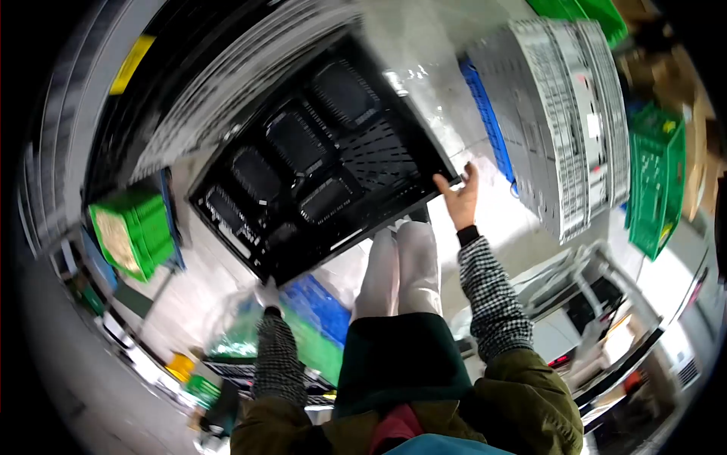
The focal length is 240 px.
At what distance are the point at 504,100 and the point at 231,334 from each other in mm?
1183

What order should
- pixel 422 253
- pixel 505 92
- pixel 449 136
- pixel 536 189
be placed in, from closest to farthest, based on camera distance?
pixel 505 92 < pixel 536 189 < pixel 422 253 < pixel 449 136

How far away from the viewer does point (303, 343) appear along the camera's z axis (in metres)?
0.893

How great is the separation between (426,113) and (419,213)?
41.1 cm

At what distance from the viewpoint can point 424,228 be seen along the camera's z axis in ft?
2.954

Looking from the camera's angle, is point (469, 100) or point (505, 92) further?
point (469, 100)

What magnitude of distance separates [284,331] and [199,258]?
1173 millimetres

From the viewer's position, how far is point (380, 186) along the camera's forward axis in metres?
0.620

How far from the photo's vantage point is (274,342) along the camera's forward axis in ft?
1.408

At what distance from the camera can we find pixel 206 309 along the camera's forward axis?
4.471 ft

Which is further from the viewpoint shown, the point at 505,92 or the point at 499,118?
the point at 499,118

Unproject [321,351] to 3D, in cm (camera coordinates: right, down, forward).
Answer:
(-24.4, 54.3, 93.9)

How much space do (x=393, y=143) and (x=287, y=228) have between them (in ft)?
1.186

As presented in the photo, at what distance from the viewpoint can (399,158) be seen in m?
0.582

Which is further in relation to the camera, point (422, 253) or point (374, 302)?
point (422, 253)

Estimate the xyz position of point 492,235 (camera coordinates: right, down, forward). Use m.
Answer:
(0.568, 0.025, 1.045)

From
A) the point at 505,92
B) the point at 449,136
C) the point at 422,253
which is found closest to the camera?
the point at 505,92

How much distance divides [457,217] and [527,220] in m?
0.829

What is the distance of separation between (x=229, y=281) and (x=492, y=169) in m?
1.565

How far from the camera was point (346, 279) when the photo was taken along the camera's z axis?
47.12 inches

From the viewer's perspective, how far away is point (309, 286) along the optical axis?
1.071 meters

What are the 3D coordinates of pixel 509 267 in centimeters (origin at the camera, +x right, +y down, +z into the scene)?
(72.1, 19.6, 111.4)

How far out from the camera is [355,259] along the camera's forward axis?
1150mm
